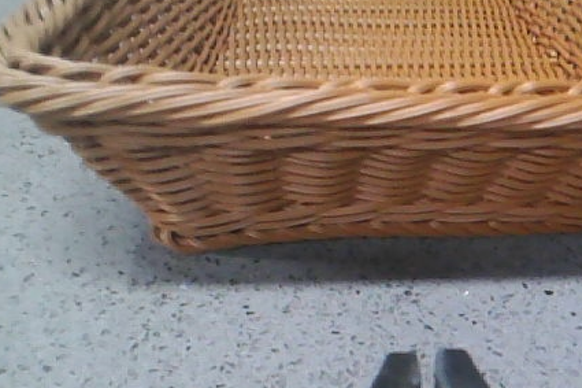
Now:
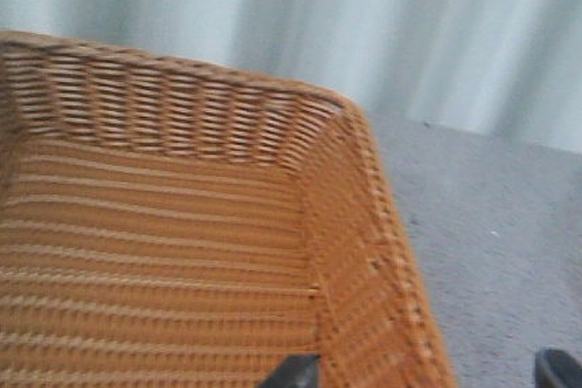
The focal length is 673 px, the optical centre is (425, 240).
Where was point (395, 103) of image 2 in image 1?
out of view
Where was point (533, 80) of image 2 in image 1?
out of view
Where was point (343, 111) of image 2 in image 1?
out of view
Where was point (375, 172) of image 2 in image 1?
out of view
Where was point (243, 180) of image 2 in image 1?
out of view
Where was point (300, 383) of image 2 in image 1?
on the gripper
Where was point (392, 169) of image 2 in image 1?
out of view
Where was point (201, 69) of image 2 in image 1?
out of view
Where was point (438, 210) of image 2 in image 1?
out of view
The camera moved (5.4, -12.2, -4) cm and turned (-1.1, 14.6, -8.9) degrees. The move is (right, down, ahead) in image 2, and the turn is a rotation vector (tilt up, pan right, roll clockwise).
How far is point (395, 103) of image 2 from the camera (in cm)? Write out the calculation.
Match in image 1: out of view, so can't triangulate
Depth ≈ 68.6 cm
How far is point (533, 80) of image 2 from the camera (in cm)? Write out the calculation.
Match in image 1: out of view, so can't triangulate
Depth ≈ 69.9 cm
